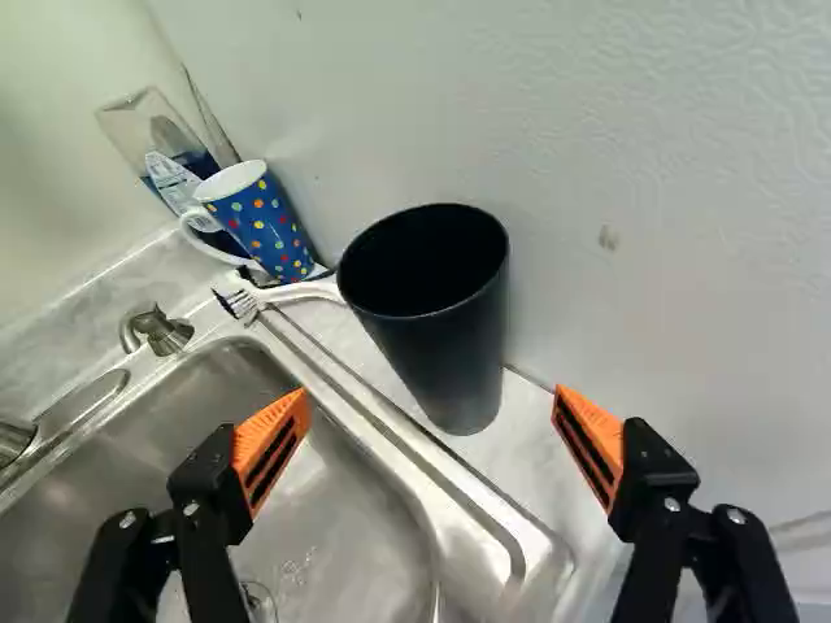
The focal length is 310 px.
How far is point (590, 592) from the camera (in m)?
0.190
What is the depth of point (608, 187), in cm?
13.1
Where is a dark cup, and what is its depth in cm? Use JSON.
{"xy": [422, 275], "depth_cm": 21.0}
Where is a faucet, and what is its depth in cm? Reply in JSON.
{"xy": [169, 336], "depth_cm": 40.2}
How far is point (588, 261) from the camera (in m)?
0.161
